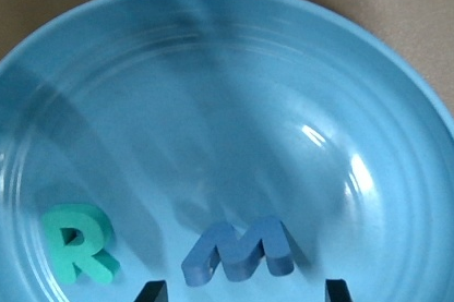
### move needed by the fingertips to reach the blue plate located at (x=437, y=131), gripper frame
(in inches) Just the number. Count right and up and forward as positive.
(2.6, 2.6, -0.6)

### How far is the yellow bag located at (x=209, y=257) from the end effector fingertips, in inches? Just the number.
no yellow bag in view

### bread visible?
no

